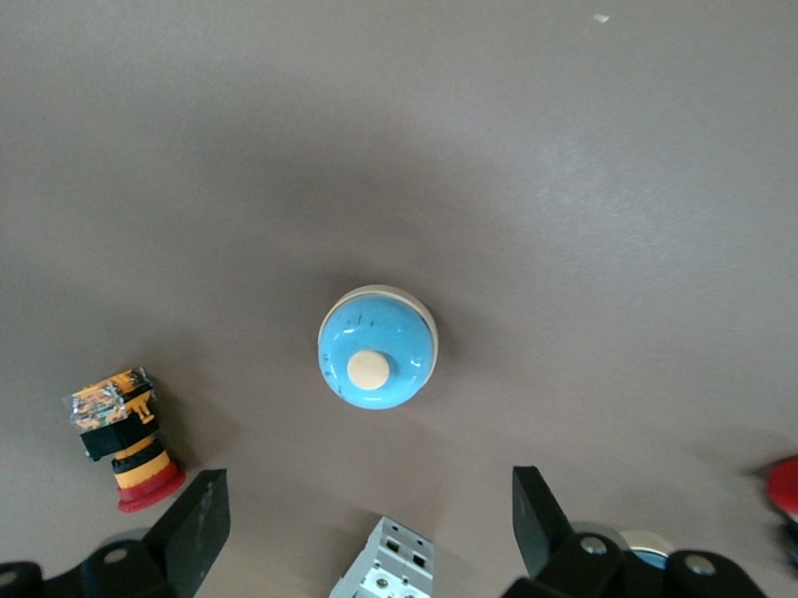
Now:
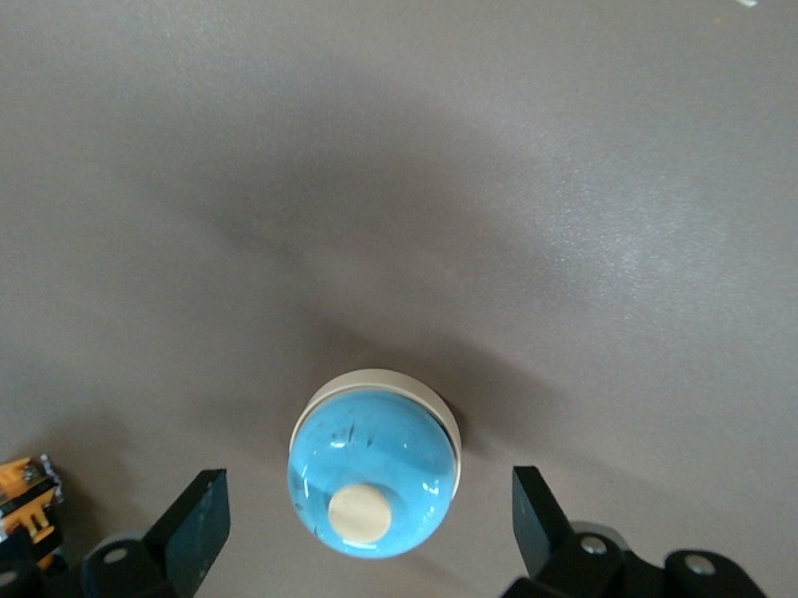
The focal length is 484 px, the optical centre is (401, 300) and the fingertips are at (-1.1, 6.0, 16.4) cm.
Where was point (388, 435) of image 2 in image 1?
[385, 322]
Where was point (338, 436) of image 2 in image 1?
[351, 322]
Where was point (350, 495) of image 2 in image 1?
[361, 356]
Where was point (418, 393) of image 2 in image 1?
[407, 298]
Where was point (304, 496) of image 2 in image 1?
[331, 364]
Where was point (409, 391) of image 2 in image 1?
[400, 296]
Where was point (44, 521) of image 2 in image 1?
[147, 411]
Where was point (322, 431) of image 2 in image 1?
[340, 321]
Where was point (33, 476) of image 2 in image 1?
[135, 381]
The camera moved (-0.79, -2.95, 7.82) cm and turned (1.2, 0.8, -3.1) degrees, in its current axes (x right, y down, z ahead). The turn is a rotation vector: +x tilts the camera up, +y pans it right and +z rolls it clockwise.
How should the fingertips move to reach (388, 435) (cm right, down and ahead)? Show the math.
Same point in image 1: (385, 322)
Lens distortion: small
Corrected for the turn = (385, 322) rotated by (-1.2, -0.8, 3.1) degrees = (377, 331)
Parallax in y = 331 − 435 = -104 px
Pixels from centre = 331 − 300 = 31 px
Depth = (focal length × move down − pixels from centre × move ahead) / parallax = (484 × (-2.95) − 31 × 7.82) / (-104) = (-1427.8 − 242.42) / (-104) = -1670.22 / (-104) = 16.1 cm
Right of the camera = (x − centre x) × depth / focal length = (388 − 401) × 16.1 / 484 = -0.4 cm
Down from the camera = (y − centre y) × depth / focal length = (435 − 300) × 16.1 / 484 = 4.5 cm
Offset = (right, down, depth) − fingertips = (-0.4, 4.5, 16.1) − (-1.1, 6.0, 16.4) = (0.7, -1.5, -0.3) cm
Would the fingertips close on that exact spot? maybe
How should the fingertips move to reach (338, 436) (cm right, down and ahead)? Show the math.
Same point in image 1: (351, 322)
Lens distortion: small
Corrected for the turn = (351, 322) rotated by (-1.2, -0.8, 3.1) degrees = (343, 329)
Parallax in y = 329 − 436 = -107 px
Pixels from centre = 329 − 300 = 29 px
Depth = (focal length × move down − pixels from centre × move ahead) / parallax = (484 × (-2.95) − 29 × 7.82) / (-107) = (-1427.8 − 226.78) / (-107) = -1654.58 / (-107) = 15.5 cm
Right of the camera = (x − centre x) × depth / focal length = (338 − 401) × 15.5 / 484 = -2.0 cm
Down from the camera = (y − centre y) × depth / focal length = (436 − 300) × 15.5 / 484 = 4.4 cm
Offset = (right, down, depth) − fingertips = (-2.0, 4.4, 15.5) − (-1.1, 6.0, 16.4) = (-0.9, -1.6, -0.9) cm
Would the fingertips close on that exact spot? maybe
